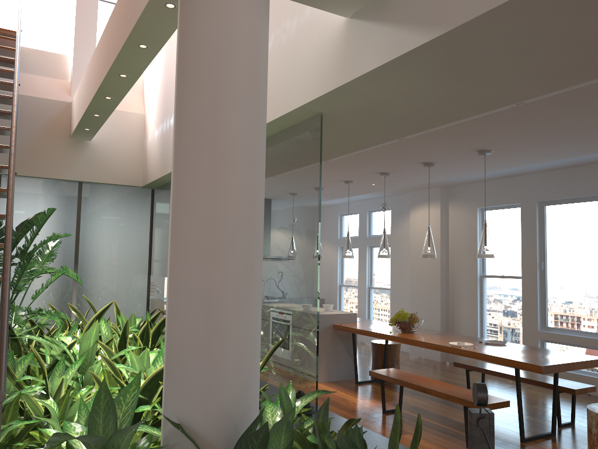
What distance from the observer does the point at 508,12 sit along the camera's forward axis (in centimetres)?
168

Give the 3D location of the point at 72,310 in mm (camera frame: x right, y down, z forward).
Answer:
(-2300, 867, 5250)

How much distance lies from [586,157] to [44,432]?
230 inches

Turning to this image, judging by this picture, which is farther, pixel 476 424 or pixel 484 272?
pixel 484 272

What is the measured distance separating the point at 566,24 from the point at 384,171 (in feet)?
13.8

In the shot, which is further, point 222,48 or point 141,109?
point 141,109

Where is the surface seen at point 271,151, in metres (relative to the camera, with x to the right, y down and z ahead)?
(-0.18, -0.47, 3.32)

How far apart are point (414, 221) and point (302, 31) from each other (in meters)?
6.25

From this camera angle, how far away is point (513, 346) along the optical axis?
4.92 metres

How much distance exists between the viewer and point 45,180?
5369 mm

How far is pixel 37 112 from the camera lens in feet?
17.3

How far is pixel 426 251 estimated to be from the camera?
532cm

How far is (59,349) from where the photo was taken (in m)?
3.40

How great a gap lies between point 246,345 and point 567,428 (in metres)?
4.26

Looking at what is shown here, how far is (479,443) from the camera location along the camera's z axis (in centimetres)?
225

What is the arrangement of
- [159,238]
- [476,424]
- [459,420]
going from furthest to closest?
1. [159,238]
2. [459,420]
3. [476,424]

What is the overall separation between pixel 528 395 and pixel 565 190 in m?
2.53

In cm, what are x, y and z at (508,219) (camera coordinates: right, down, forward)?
(295, -7, 731)

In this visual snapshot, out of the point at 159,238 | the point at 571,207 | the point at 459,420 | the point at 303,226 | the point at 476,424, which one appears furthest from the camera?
the point at 571,207

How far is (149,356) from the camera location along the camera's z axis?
10.6ft

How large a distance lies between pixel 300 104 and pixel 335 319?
4252 millimetres

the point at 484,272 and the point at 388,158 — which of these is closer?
the point at 388,158

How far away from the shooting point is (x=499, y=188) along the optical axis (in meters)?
7.33
